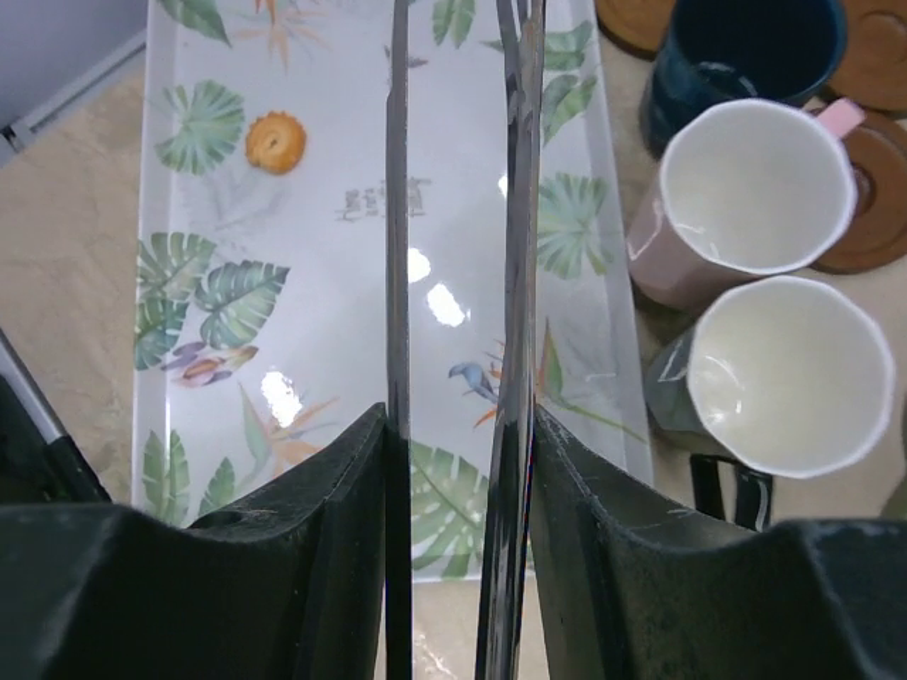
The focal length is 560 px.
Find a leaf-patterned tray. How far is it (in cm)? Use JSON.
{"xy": [260, 310], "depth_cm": 35.6}
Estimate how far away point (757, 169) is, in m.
0.27
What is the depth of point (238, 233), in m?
0.37
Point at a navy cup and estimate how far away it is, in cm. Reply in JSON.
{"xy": [726, 50], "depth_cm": 33.9}
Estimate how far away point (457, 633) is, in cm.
32.3
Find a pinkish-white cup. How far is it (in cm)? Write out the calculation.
Pixel: (751, 197)
Edges: (744, 99), (744, 281)
Size in the image = 281 - 99 = 182 px
Physical size ≈ 8.4 cm
Distance from the camera = focal length · physical size / size in the image = 560 · 8.4 / 182 = 25.8 cm
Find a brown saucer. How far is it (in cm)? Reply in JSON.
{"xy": [873, 241], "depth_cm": 33.8}
